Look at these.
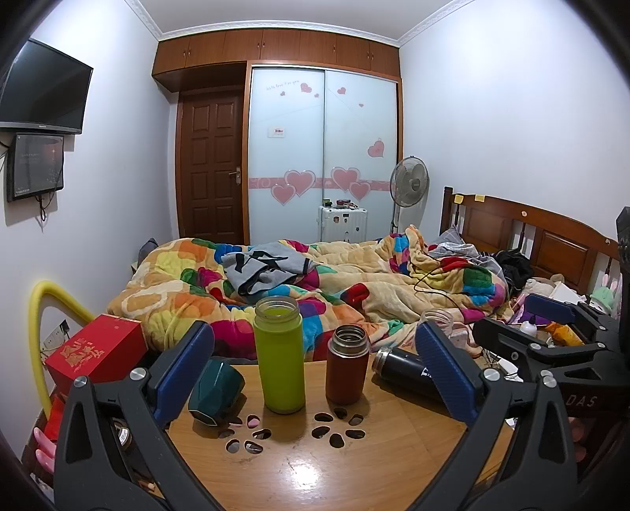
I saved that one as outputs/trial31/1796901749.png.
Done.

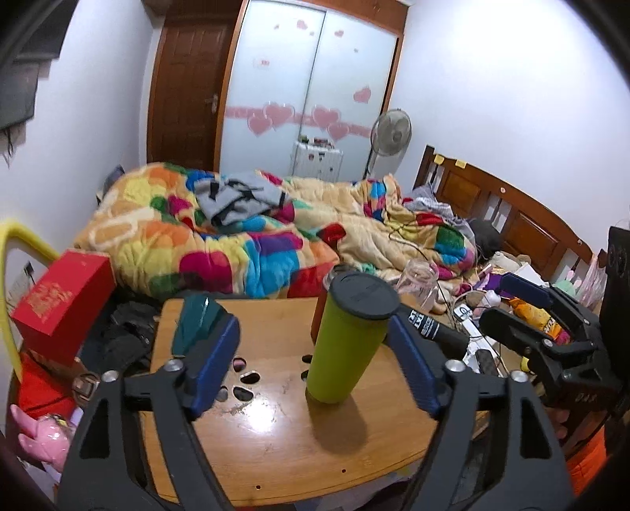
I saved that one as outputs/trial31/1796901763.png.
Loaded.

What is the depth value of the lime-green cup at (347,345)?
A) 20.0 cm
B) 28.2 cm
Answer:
A) 20.0 cm
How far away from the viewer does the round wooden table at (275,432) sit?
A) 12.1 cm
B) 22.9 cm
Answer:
B) 22.9 cm
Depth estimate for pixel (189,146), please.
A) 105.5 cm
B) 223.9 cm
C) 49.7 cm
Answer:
B) 223.9 cm
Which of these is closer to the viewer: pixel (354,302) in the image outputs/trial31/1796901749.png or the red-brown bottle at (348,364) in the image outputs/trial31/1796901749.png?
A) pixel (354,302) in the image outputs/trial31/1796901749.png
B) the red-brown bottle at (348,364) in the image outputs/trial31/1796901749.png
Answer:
B) the red-brown bottle at (348,364) in the image outputs/trial31/1796901749.png
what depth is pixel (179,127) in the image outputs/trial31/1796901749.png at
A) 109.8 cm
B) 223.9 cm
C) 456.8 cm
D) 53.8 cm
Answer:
B) 223.9 cm
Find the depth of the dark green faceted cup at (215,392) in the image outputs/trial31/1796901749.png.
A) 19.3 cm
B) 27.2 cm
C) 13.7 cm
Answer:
B) 27.2 cm
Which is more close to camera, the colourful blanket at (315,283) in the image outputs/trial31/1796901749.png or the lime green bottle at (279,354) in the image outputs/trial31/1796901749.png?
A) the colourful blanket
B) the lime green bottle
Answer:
B) the lime green bottle
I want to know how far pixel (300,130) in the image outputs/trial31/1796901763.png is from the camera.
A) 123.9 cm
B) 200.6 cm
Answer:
B) 200.6 cm
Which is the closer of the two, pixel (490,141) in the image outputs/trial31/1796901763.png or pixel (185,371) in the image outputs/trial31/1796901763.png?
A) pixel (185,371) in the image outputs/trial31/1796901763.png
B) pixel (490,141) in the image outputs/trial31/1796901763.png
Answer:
A) pixel (185,371) in the image outputs/trial31/1796901763.png
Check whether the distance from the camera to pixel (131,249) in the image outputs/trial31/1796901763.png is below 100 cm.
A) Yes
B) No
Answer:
A) Yes
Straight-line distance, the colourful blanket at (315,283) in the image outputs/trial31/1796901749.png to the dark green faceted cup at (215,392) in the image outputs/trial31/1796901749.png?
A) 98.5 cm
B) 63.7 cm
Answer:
B) 63.7 cm
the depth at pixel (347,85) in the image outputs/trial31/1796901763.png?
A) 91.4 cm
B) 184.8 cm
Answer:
B) 184.8 cm
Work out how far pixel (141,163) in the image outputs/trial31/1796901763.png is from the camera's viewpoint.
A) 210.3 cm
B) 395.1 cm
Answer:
A) 210.3 cm
